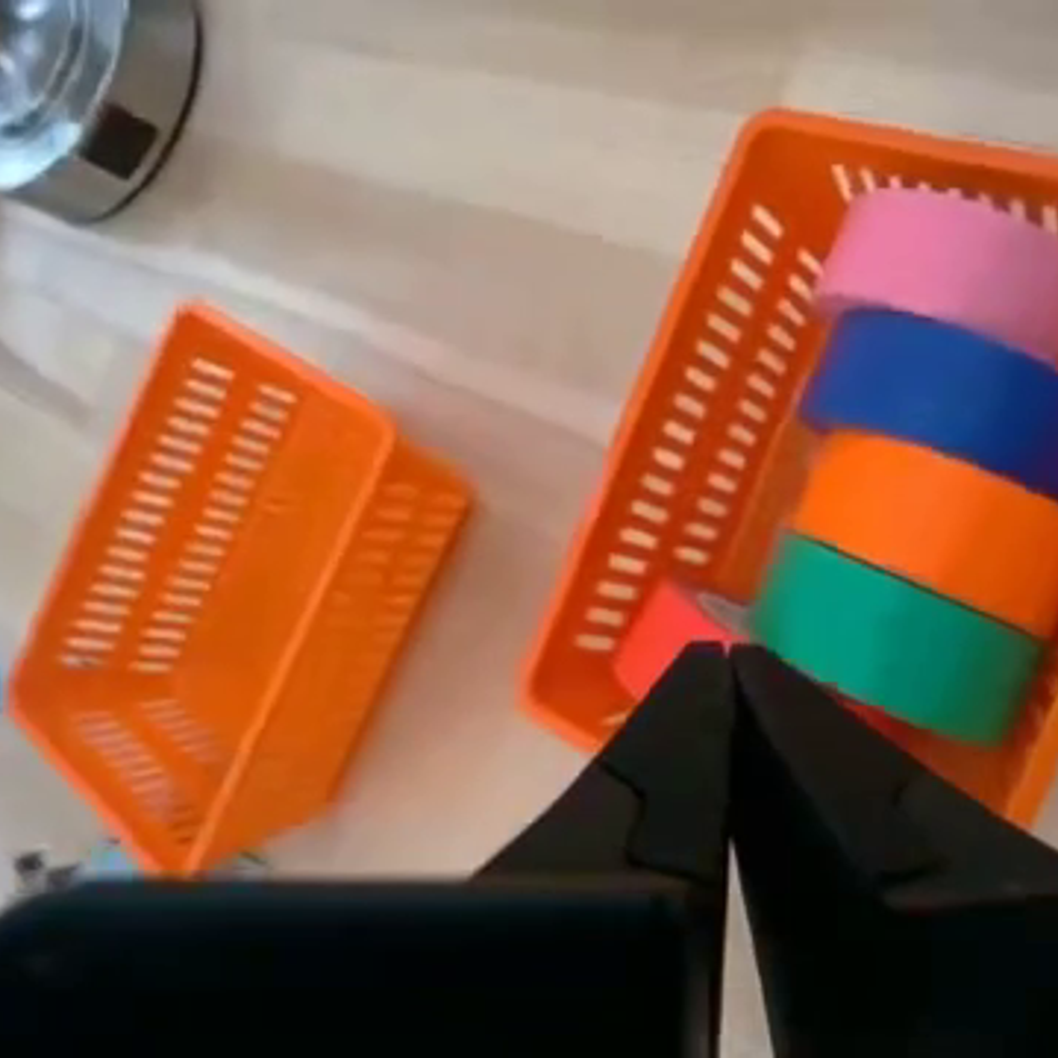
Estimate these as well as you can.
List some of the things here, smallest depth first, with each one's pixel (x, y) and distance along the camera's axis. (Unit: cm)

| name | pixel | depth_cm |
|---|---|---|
| green tape roll | [903, 650] | 18.3 |
| orange tape roll | [674, 615] | 20.7 |
| orange plastic basket | [221, 624] | 35.1 |

